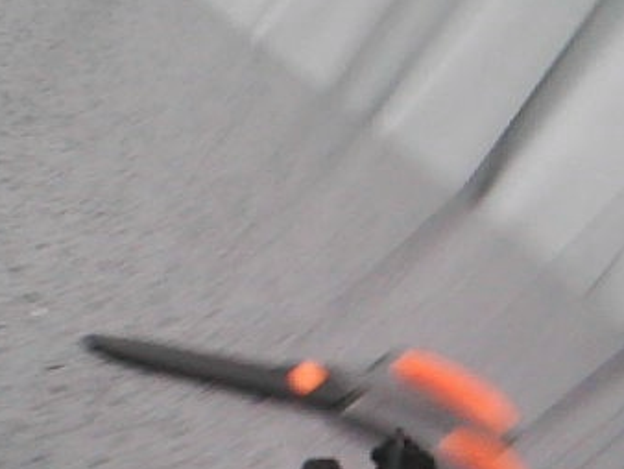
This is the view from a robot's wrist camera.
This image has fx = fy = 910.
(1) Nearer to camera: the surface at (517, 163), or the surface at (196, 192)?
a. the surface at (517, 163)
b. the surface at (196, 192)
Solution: b
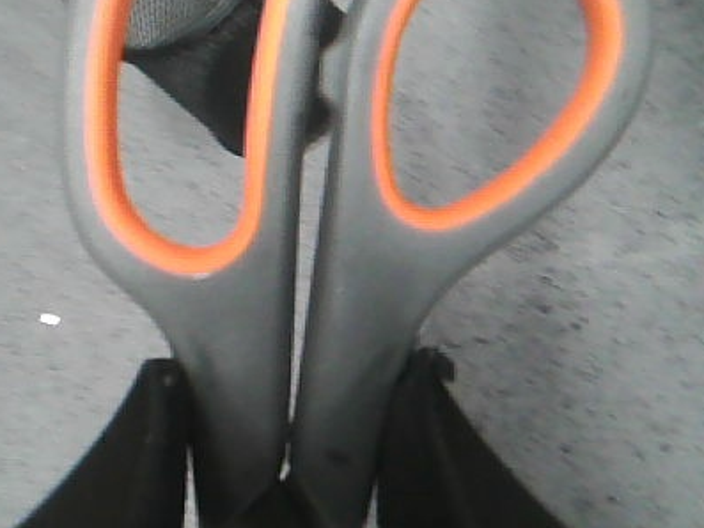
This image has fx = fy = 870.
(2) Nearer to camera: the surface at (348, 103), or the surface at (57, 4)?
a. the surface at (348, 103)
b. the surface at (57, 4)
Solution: a
